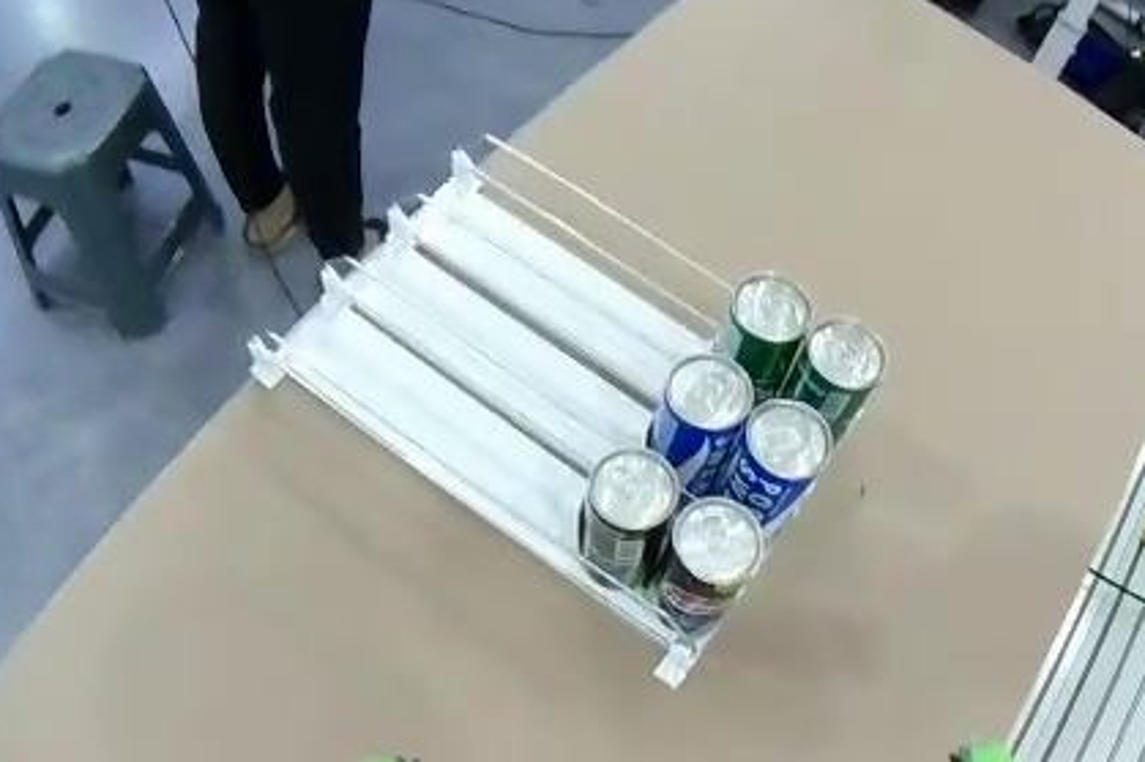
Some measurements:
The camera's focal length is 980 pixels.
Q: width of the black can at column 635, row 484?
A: 48 millimeters
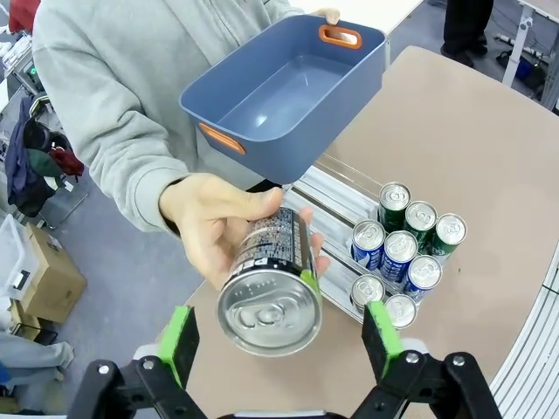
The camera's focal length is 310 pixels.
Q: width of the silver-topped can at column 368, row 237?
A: 47 millimeters
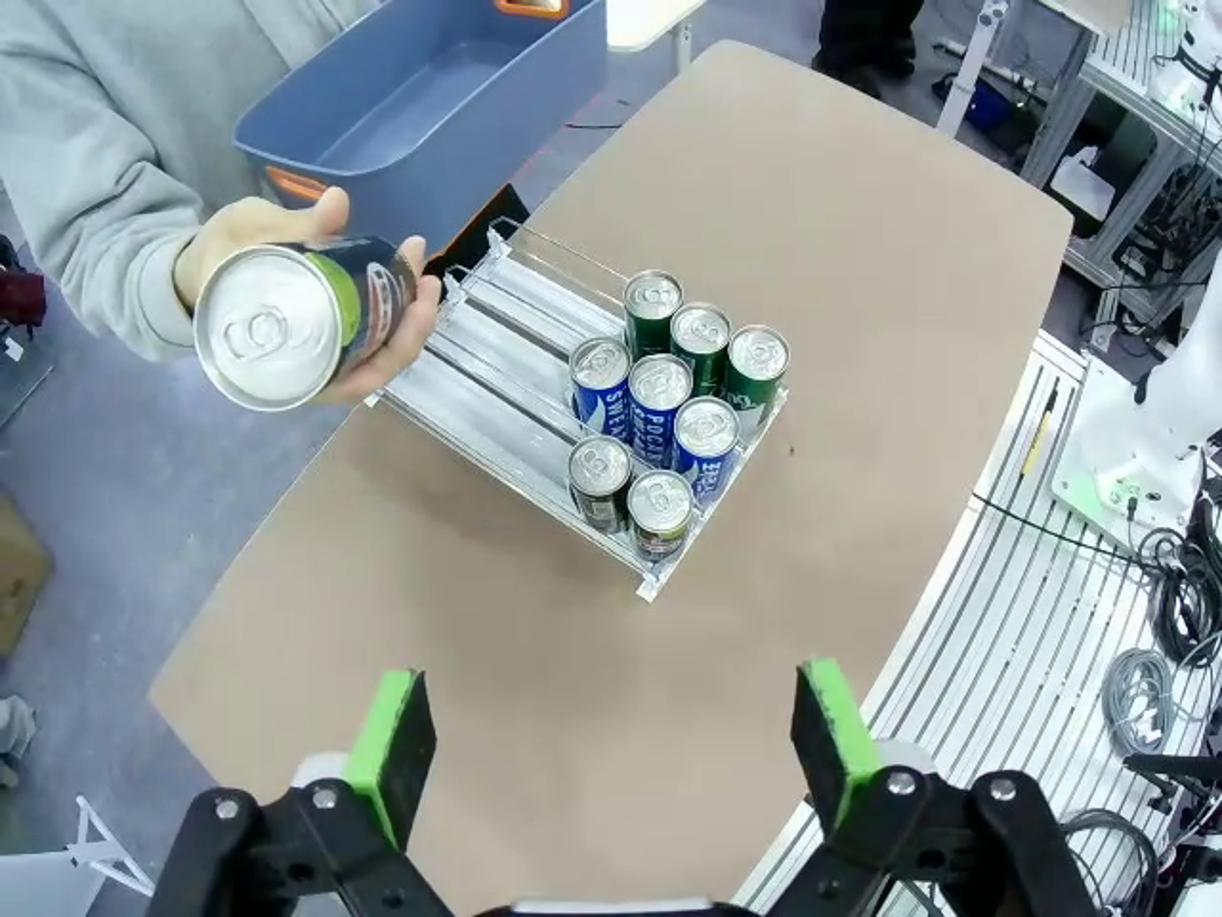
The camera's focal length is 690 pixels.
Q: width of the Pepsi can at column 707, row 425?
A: 47 millimeters
